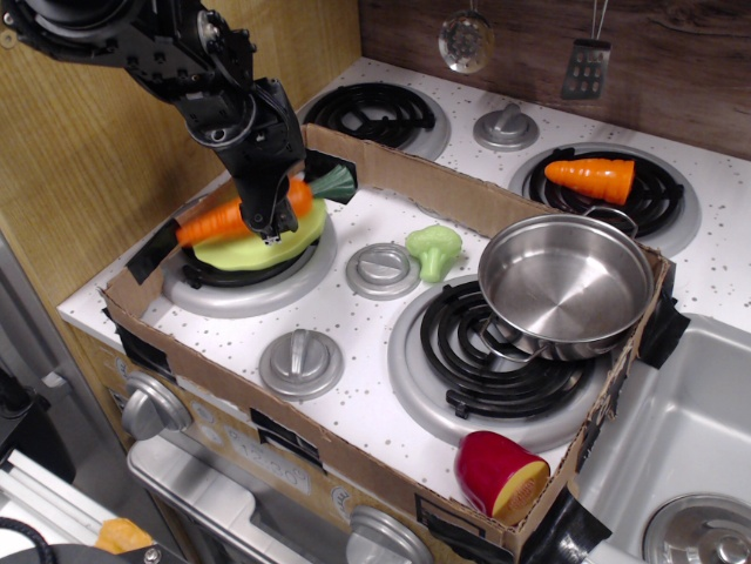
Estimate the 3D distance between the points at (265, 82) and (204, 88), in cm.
4.8
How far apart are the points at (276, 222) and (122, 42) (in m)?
0.172
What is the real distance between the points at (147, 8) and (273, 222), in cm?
17.0
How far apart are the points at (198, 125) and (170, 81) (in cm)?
2.9
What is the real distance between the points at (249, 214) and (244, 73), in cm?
8.5
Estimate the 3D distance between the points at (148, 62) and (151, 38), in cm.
2.3
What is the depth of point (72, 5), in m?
0.244
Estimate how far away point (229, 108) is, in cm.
36.3
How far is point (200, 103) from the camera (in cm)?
35.7
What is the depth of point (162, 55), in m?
0.296
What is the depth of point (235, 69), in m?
0.347
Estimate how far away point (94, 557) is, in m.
0.267
